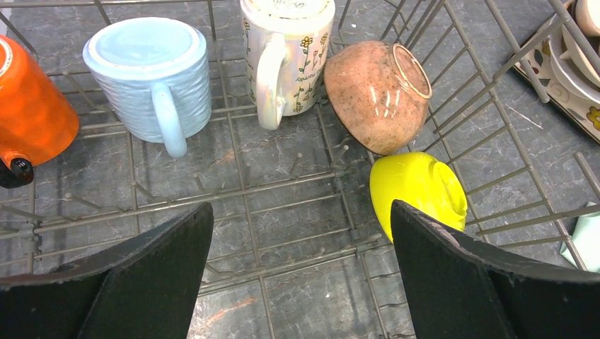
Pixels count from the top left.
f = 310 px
what depth is the lime-green bowl seen at (x=422, y=191) at
Measure in inches.
Answer: 10.7 inches
what depth is the spot at (x=344, y=218) at
Measure in inches.
Answer: 14.8 inches
what depth is the spot at (x=165, y=320) at
Measure in inches.
Answer: 3.8 inches
what depth is the dish rack seen at (x=244, y=194) at
Measure in inches.
Answer: 14.3 inches
what depth is the tan bowl seen at (x=378, y=94) at
Measure in inches.
Answer: 11.1 inches
what depth is the spot at (x=135, y=92) at
Measure in inches.
Answer: 10.0 inches
